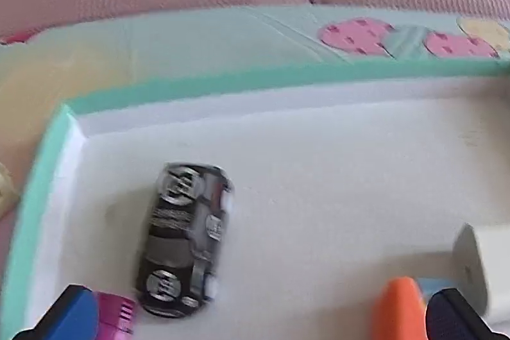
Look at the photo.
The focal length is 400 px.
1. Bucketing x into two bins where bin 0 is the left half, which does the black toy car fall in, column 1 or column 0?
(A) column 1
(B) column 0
B
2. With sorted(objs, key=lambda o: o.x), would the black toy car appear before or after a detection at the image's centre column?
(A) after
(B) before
B
